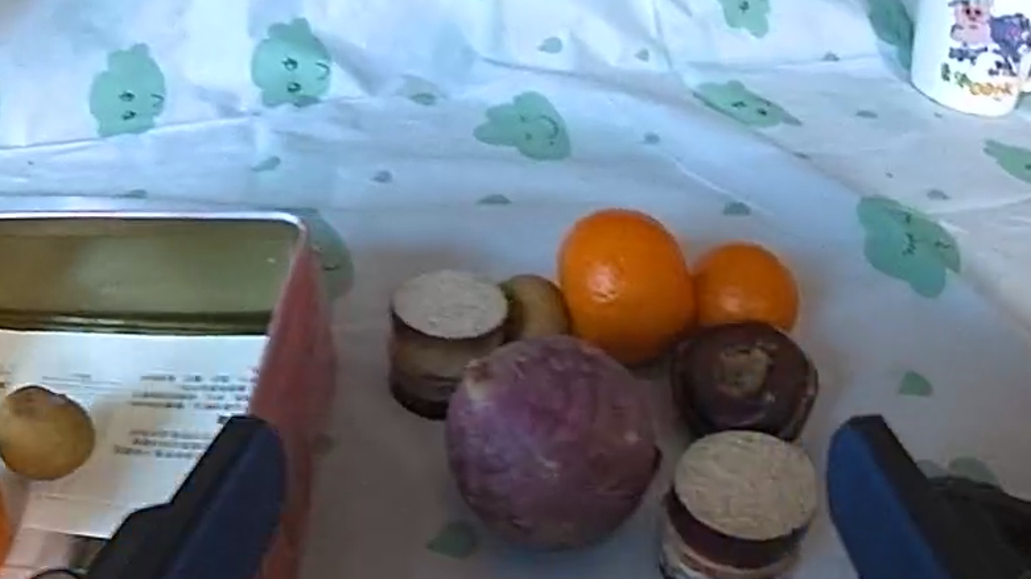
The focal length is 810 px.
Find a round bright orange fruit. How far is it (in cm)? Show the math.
Position in the image: (623, 265)
Edge pixels: (604, 210), (650, 360)
Size in pixels = √((650 − 604)² + (360 − 210)²) = 157 px
Physical size ≈ 4.6 cm
Distance from the camera = focal length × physical size ÷ size in pixels = 810 × 4.6 ÷ 157 = 23.7 cm
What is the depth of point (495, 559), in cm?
17.9
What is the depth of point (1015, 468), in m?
0.20
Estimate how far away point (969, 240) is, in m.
0.31
